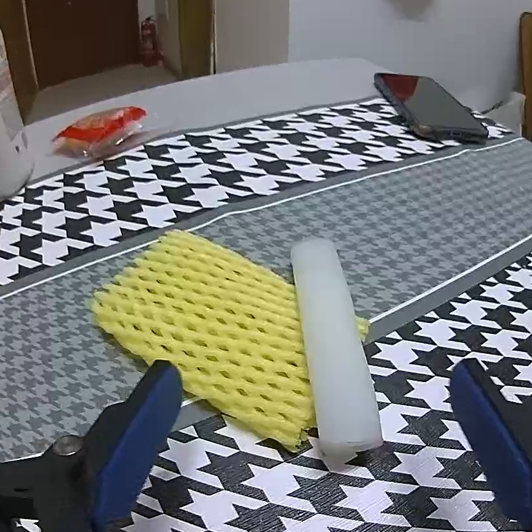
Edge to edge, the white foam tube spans 2.2 centimetres.
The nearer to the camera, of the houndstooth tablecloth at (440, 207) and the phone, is the houndstooth tablecloth.
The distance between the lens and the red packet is 27.8 centimetres.
